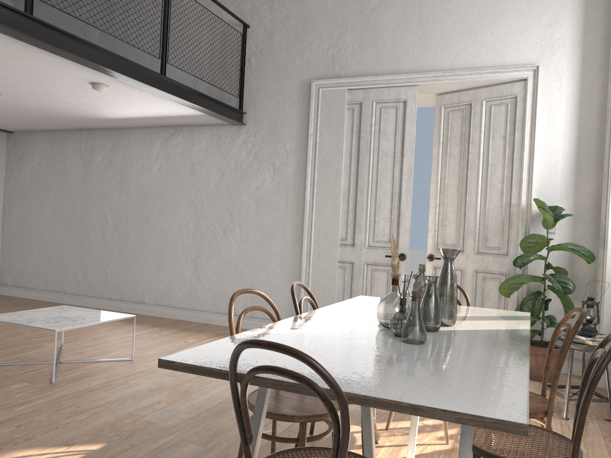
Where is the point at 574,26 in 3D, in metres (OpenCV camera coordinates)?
(2.55, -1.96, 5.02)

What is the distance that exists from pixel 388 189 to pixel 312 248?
1.08 meters

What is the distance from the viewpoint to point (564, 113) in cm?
504

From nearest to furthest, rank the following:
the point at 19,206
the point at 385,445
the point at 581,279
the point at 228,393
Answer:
the point at 385,445, the point at 228,393, the point at 581,279, the point at 19,206

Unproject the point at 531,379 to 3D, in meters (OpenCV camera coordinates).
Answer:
(2.00, 1.29, 4.66)

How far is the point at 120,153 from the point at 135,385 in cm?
411

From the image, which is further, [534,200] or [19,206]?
[19,206]

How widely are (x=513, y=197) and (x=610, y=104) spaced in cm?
116

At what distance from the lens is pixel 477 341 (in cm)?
227

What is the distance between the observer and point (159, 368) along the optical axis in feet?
14.5

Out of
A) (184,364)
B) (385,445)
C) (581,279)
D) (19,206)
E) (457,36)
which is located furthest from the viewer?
(19,206)

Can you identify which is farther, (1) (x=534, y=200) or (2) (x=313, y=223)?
(2) (x=313, y=223)

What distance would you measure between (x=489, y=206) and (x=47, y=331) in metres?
4.81

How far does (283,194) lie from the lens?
6192 mm

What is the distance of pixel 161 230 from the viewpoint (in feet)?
22.5

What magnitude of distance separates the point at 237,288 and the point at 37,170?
3.74m

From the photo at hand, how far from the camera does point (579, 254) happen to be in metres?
4.57

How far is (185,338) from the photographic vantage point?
18.5 feet

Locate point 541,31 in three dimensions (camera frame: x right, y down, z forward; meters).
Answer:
(2.29, -1.96, 5.13)

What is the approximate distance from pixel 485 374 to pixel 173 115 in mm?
5225

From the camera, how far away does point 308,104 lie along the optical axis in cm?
608

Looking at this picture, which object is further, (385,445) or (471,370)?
(385,445)

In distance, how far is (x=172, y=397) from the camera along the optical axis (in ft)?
12.1
